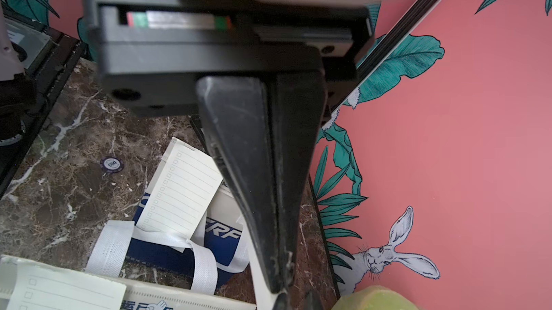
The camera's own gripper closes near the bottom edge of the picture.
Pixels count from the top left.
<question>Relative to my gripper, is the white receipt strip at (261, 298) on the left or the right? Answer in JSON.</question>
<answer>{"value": "left"}</answer>
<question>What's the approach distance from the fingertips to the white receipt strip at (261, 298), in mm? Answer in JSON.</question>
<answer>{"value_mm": 8}</answer>
